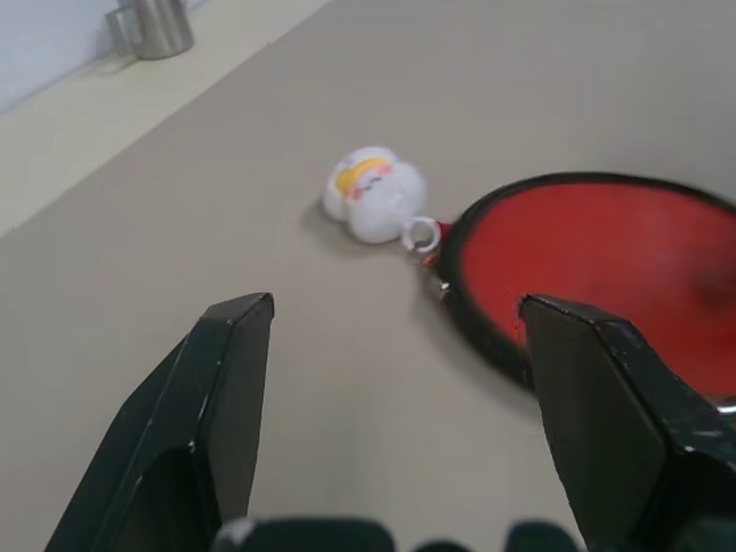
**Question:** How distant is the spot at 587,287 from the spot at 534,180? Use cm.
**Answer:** ~9.0 cm

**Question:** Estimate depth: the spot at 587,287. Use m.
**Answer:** ~0.270 m

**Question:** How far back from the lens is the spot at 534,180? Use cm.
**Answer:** ~33.1 cm

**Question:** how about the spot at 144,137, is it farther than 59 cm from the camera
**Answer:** no

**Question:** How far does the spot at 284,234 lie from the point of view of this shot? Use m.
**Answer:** ~0.333 m

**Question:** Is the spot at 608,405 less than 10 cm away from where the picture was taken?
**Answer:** yes

